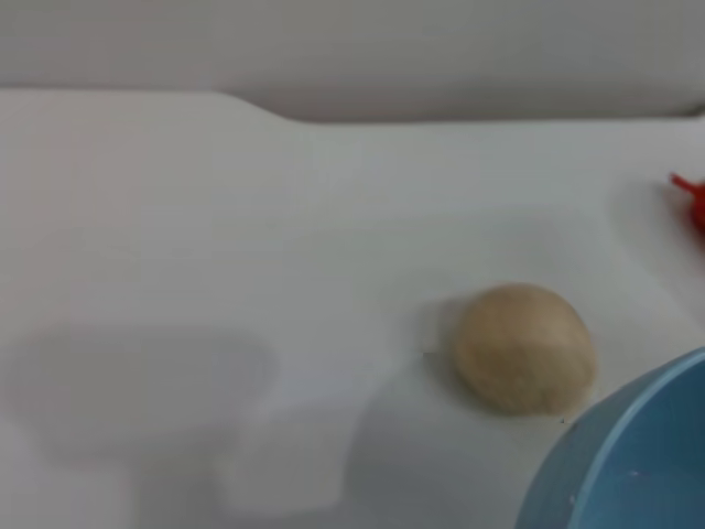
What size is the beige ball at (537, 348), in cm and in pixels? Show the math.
Physical size ≈ 5.9 cm
Edges: (454, 348), (592, 348)
Apparent size = 592 − 454 = 138 px
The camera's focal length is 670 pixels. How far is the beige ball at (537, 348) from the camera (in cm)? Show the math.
Distance from the camera = focal length × physical size ÷ apparent size = 670 × 5.9 ÷ 138 = 28.6 cm
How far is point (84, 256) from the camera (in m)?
0.294
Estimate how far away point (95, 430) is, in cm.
25.7
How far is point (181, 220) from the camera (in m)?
0.318
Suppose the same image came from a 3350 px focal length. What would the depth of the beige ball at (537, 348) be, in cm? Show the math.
Distance from the camera = focal length × physical size ÷ apparent size = 3350 × 5.9 ÷ 138 = 143.2 cm
